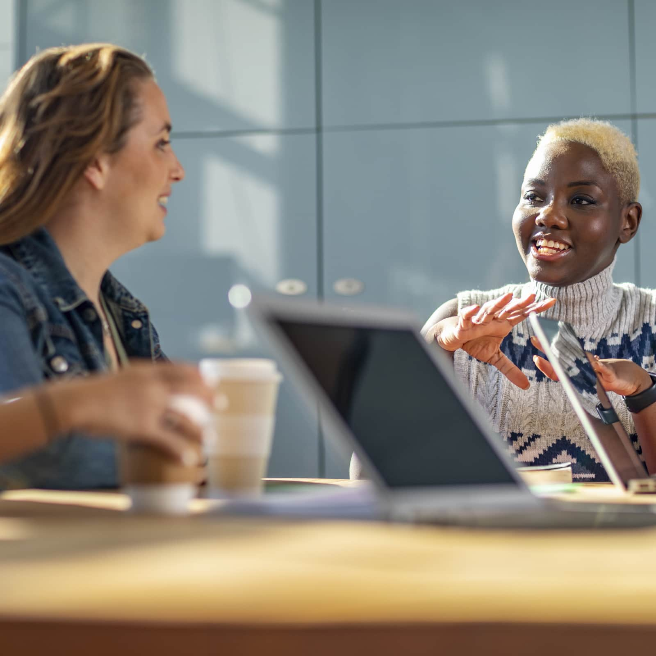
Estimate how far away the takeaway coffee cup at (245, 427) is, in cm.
148.8
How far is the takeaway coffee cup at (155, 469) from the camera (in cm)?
122.7
